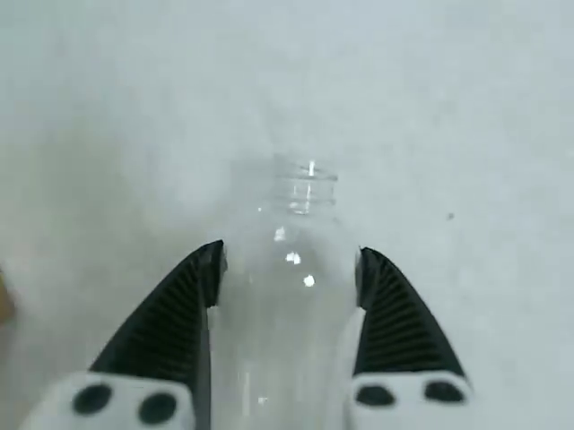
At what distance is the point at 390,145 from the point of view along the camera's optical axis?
6.45 inches

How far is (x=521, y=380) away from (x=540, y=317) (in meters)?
0.025

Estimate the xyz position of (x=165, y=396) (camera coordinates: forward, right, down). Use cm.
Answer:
(7.5, -2.4, 3.3)

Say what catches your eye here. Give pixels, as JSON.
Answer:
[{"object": "uncapped bottle", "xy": [300, 202]}]

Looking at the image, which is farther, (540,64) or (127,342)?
(540,64)

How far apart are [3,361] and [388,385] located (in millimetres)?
174

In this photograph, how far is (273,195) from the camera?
0.166m

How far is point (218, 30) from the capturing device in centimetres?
17.2

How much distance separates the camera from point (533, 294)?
158mm

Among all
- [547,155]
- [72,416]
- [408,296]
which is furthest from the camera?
[547,155]

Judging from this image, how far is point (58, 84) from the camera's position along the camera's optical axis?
17.7 centimetres

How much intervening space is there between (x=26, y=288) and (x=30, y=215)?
1.25 inches

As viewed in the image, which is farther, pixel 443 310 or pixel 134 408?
pixel 443 310

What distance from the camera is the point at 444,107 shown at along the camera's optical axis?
0.533 feet

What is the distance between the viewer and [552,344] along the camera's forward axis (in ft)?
0.514

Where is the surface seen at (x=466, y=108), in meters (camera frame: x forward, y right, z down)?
(0.162, 0.068, -0.042)

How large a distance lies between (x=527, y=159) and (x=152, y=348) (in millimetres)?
150

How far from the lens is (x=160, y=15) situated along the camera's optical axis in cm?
17.5
